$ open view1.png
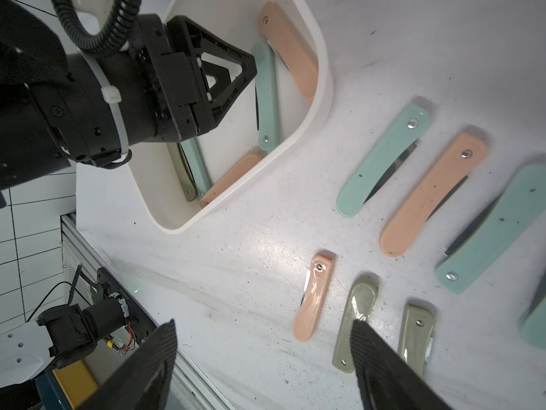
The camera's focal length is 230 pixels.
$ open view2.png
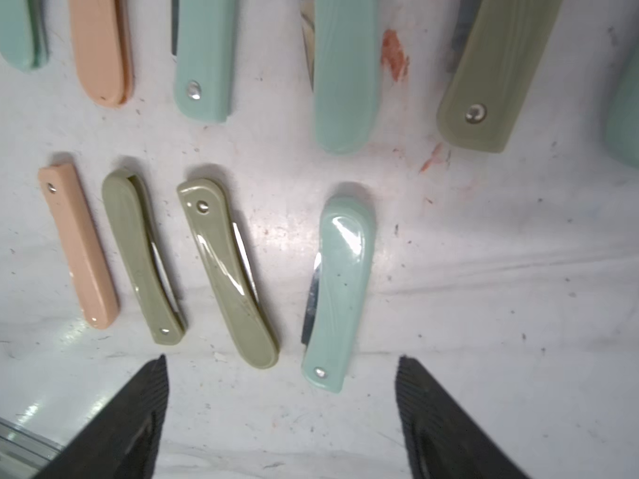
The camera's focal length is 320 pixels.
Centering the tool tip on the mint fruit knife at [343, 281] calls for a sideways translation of 2.5 cm right.
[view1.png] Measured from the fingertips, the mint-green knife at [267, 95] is 20.9 cm away.
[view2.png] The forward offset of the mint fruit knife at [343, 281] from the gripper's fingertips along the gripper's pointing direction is 4.0 cm.
